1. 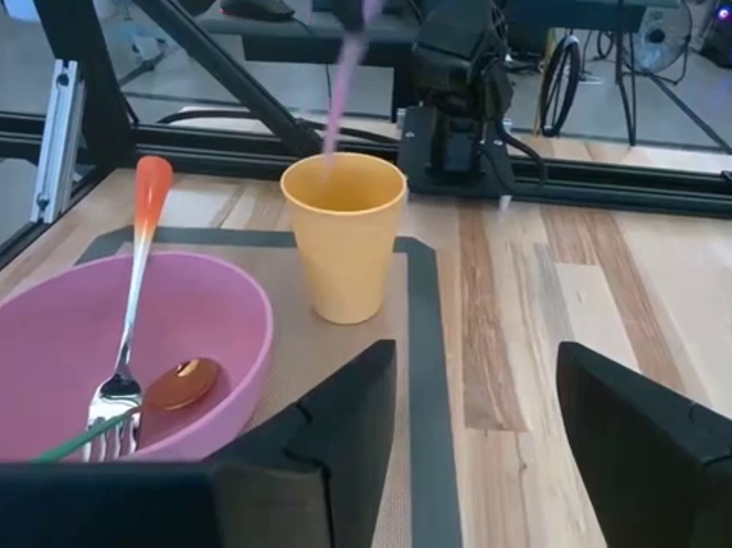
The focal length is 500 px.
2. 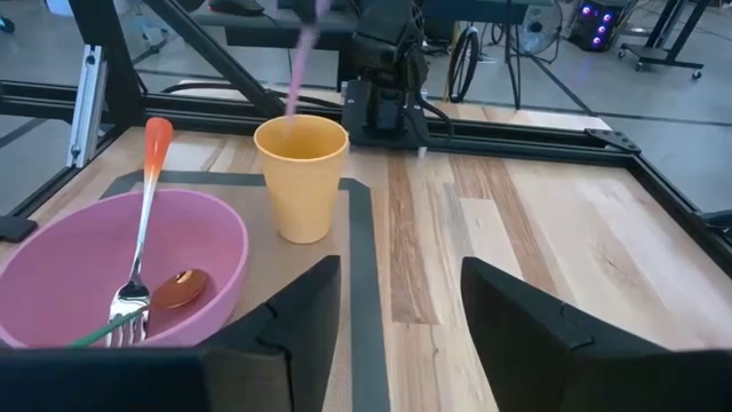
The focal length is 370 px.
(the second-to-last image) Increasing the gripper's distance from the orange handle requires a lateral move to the right.
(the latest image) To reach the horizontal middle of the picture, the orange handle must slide right.
